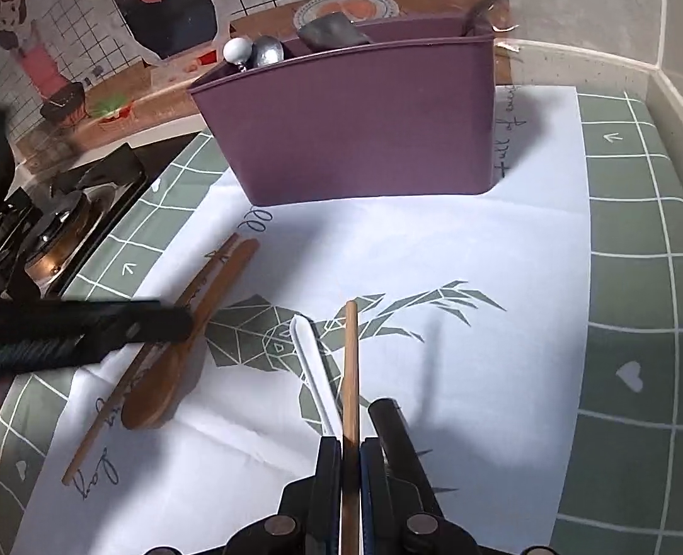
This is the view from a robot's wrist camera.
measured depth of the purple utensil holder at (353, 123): 21.6 centimetres
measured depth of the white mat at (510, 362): 16.1 centimetres
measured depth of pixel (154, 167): 40.8 centimetres
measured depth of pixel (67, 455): 19.1 centimetres
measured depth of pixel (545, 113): 27.7 centimetres
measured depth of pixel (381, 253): 22.5 centimetres
